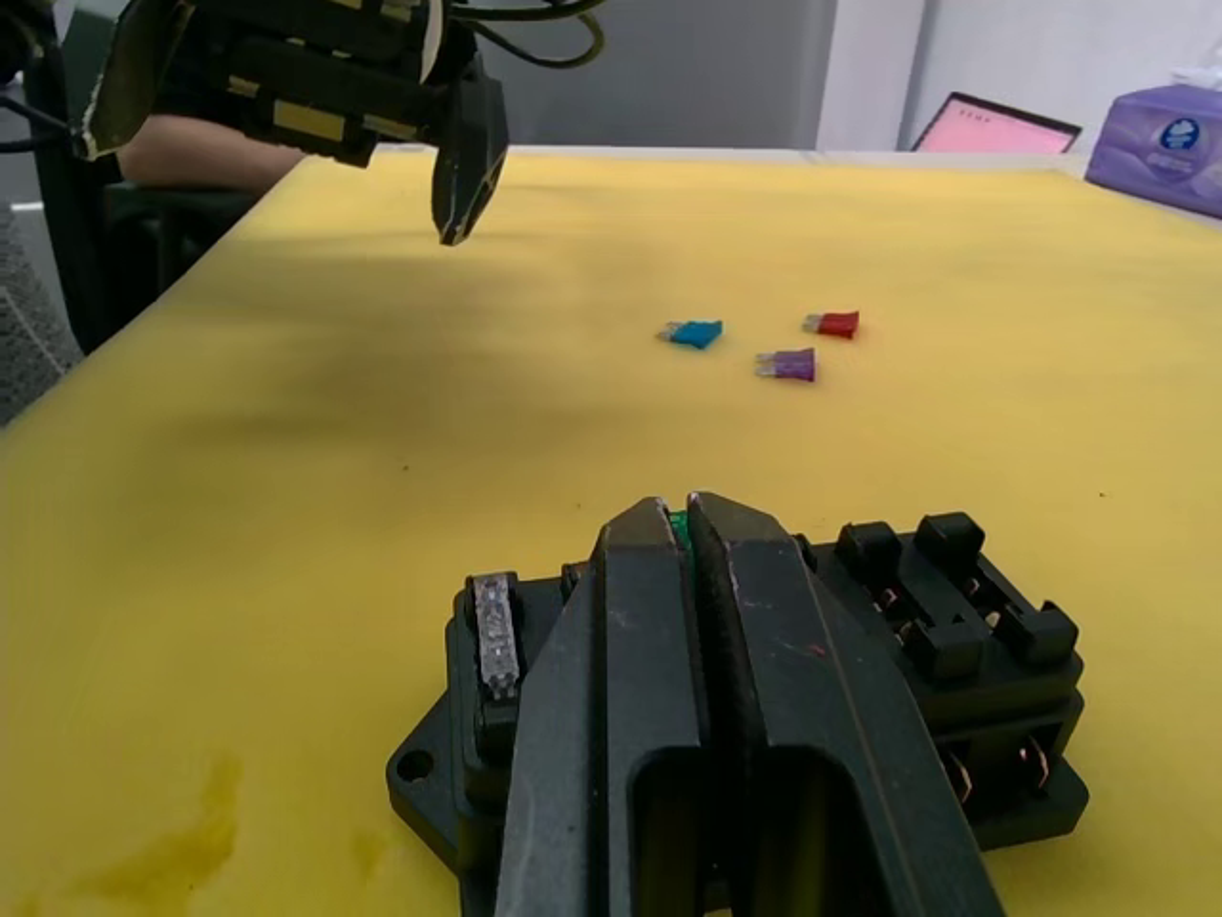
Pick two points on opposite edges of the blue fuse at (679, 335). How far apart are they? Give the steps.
Actual size ≈ 2.0 cm
Edge pixels: (659, 335), (718, 335)
Size in the image = 718 − 659 = 59 px
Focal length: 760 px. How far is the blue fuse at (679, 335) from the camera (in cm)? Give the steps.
Depth = focal length × actual size / size in the image = 760 × 2.0 / 59 = 25.8 cm
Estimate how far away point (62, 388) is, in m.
0.22
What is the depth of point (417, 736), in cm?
11.2
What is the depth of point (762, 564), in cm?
7.4
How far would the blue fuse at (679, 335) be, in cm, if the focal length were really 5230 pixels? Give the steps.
Depth = focal length × actual size / size in the image = 5230 × 2.0 / 59 = 177.3 cm
